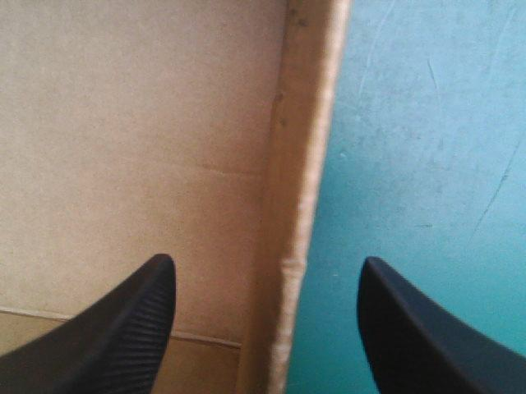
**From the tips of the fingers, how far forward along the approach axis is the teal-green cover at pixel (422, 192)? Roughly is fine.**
The teal-green cover is 58 millimetres ahead.

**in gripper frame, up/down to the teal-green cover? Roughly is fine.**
Approximately 6 millimetres up.

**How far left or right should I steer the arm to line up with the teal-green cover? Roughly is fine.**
68 millimetres to the right or so.

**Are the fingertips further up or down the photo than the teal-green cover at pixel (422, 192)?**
The fingertips are further down in the photo.

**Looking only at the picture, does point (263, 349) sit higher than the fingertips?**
No.

